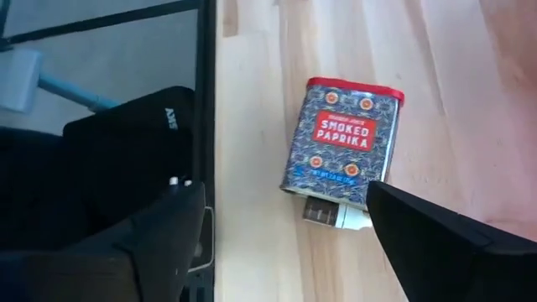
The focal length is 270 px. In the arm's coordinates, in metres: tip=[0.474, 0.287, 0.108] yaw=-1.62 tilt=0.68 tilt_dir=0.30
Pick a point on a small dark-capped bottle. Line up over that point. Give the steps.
Small dark-capped bottle: at (333, 215)
Going straight down, the gripper lands at: (316, 209)
Error right in the picture: about 0.011 m
Error up in the picture: about -0.004 m
Picture right, in the arm's axes = (cos(yaw), sin(yaw)) = (cos(-1.62), sin(-1.62)) = (-0.049, -0.999)
Picture up, in the arm's axes = (-sin(yaw), cos(yaw)) = (0.999, -0.049)
Move = error right * picture right + error up * picture up = 0.011 * (-0.049, -0.999) + (-0.004) * (0.999, -0.049) = (-0.005, -0.011) m
Target = tip + move = (0.474, 0.287) + (-0.005, -0.011) = (0.469, 0.276) m
Distance to move = sqrt((-0.005)^2 + (-0.011)^2) = 0.012 m
Lined up before the move (within 0.02 m)? 0.012 < 0.02, so yes
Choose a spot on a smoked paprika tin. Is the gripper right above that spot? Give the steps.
Smoked paprika tin: at (341, 143)
Going straight down, the gripper lands at: (316, 209)
Error right in the picture: about 0.019 m
Error up in the picture: about 0.039 m
Picture right, in the arm's axes = (cos(yaw), sin(yaw)) = (cos(-1.62), sin(-1.62)) = (-0.049, -0.999)
Picture up, in the arm's axes = (-sin(yaw), cos(yaw)) = (0.999, -0.049)
Move = error right * picture right + error up * picture up = 0.019 * (-0.049, -0.999) + 0.039 * (0.999, -0.049) = (0.038, -0.021) m
Target = tip + move = (0.474, 0.287) + (0.038, -0.021) = (0.512, 0.266) m
Distance to move = sqrt(0.038^2 + (-0.021)^2) = 0.043 m
Lined up (within 0.02 m)? 0.043 >= 0.02, so no
